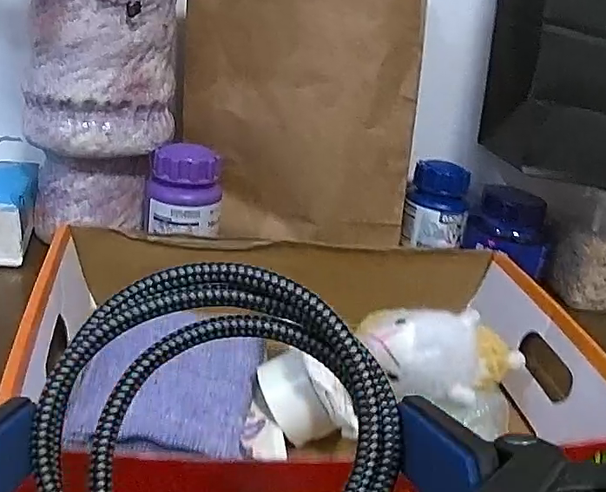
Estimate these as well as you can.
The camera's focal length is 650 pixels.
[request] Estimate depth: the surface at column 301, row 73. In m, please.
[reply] Roughly 0.529m from the viewpoint.
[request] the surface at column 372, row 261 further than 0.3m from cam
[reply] yes
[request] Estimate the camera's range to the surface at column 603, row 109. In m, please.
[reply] Depth: 0.508m.
